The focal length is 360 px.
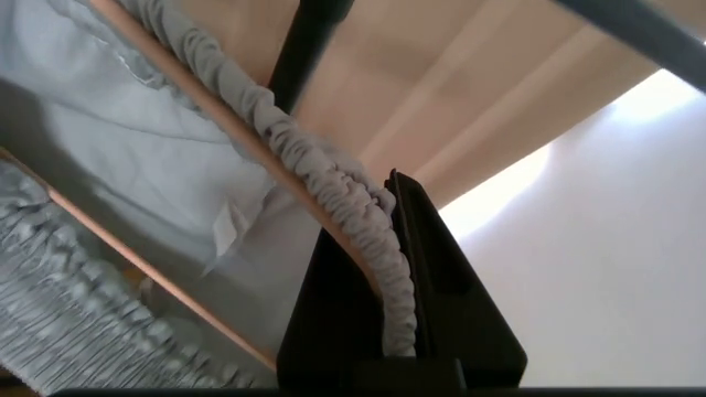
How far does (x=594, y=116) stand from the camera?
0.78 meters
